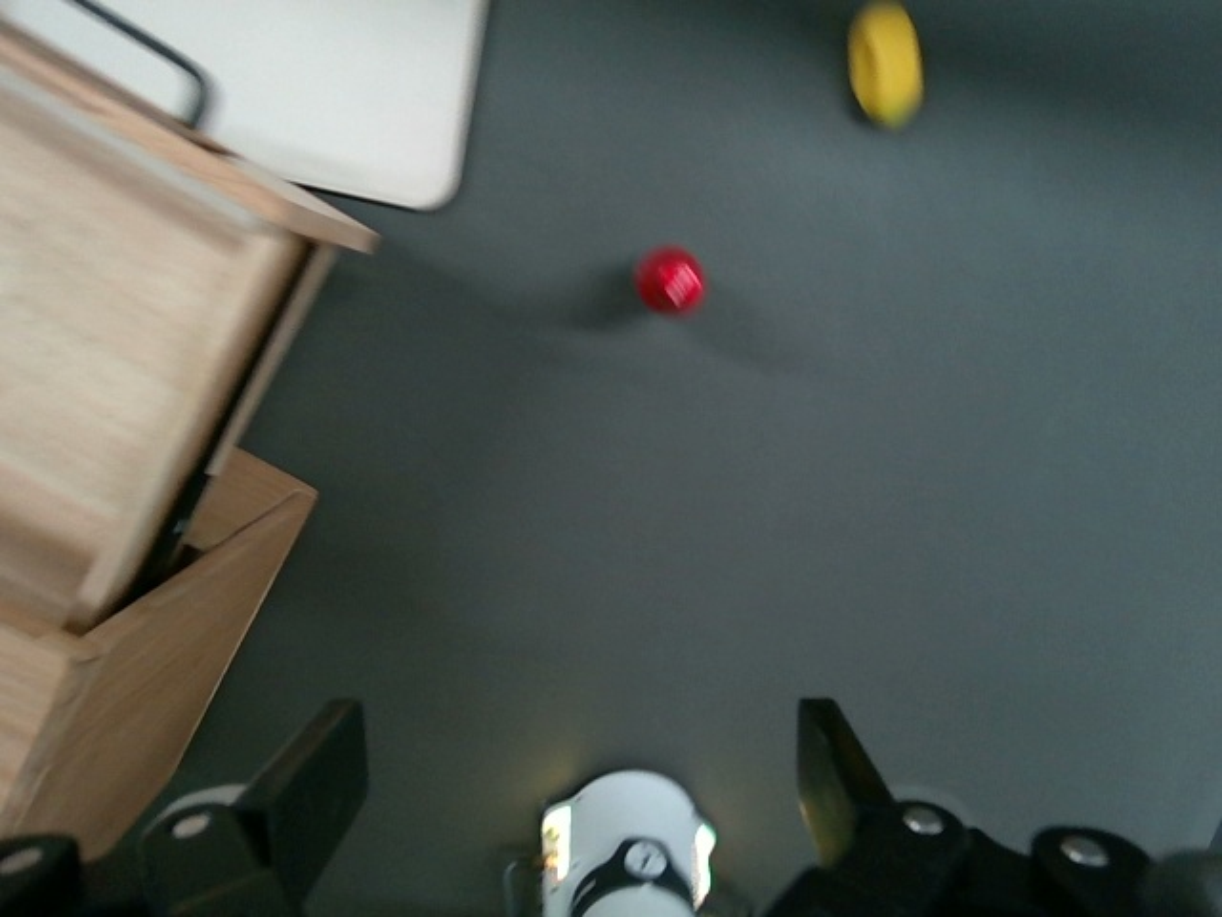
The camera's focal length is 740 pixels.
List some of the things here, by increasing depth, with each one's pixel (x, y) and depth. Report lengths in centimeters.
red ball: [669, 279]; 50.8 cm
yellow tape roll: [886, 81]; 59.7 cm
white board: [363, 98]; 61.0 cm

